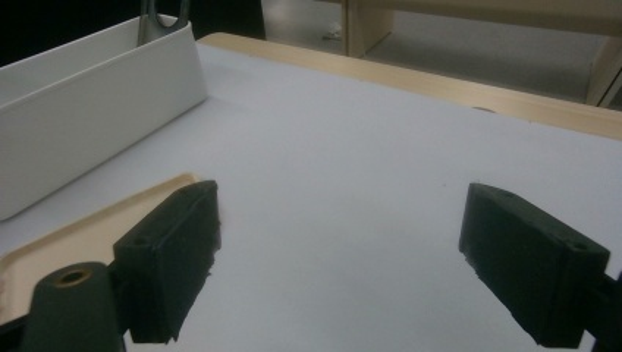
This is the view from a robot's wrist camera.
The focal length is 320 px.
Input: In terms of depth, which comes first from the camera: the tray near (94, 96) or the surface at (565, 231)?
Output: the surface at (565, 231)
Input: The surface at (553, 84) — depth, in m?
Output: about 1.606 m
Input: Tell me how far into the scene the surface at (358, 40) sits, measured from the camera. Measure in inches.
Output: about 75.0 in
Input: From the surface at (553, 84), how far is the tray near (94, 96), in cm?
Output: about 198.1 cm
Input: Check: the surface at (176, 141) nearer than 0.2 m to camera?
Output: no
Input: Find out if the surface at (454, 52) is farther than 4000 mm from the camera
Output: no
